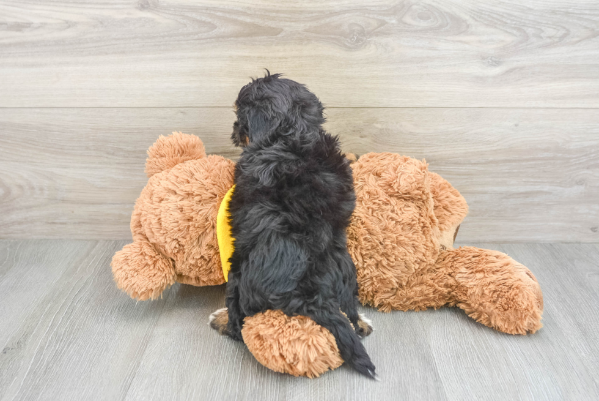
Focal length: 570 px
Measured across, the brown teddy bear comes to 0.30 m.
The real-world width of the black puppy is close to 0.15 m.
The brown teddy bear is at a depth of 0.78 m.
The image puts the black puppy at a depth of 0.70 m.
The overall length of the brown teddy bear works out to 0.56 m.
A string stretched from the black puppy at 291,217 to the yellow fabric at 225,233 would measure 0.11 m.
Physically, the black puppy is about 0.39 m in length.
